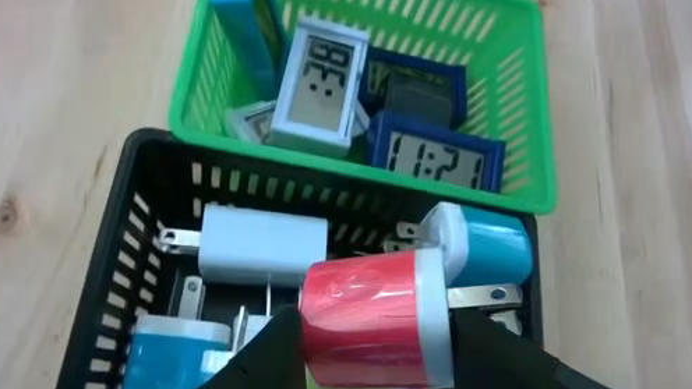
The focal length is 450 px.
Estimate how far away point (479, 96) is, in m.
0.24
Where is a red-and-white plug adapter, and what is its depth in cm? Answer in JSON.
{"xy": [371, 321], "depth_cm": 9.8}
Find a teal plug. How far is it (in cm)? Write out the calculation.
Position in the image: (491, 247)
Edges: (396, 233), (532, 261)
Size in pixels = √((532 - 396)² + (261 - 233)²) = 139 px
Physical size ≈ 5.1 cm
Distance from the camera = focal length · physical size / size in pixels = 450 · 5.1 / 139 = 16.5 cm
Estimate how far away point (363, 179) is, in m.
0.16
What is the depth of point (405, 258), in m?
0.10
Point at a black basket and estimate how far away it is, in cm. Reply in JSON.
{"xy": [137, 227], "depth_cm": 15.4}
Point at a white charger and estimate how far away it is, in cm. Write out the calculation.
Position in the image: (262, 246)
Edges: (159, 239), (326, 252)
Size in pixels = √((326 - 159)² + (252 - 239)²) = 168 px
Physical size ≈ 6.2 cm
Distance from the camera = focal length · physical size / size in pixels = 450 · 6.2 / 168 = 16.6 cm
